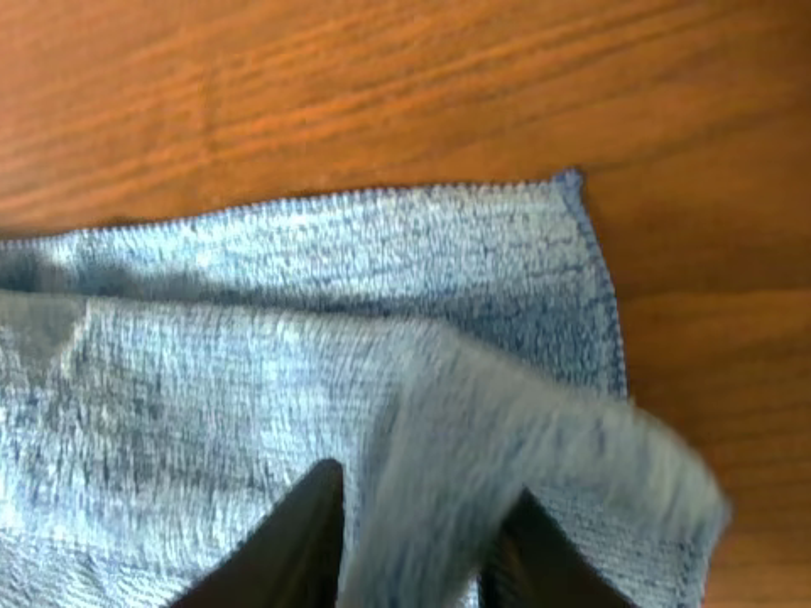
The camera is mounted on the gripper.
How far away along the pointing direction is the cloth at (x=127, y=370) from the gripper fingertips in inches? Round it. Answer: I'd say 2 inches.
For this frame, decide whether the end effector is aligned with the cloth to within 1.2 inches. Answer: No.
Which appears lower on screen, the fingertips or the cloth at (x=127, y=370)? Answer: In the camera image, the fingertips appear lower than the cloth at (x=127, y=370).
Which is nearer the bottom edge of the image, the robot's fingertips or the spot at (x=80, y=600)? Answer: The spot at (x=80, y=600) is closer to the bottom edge than the robot's fingertips.
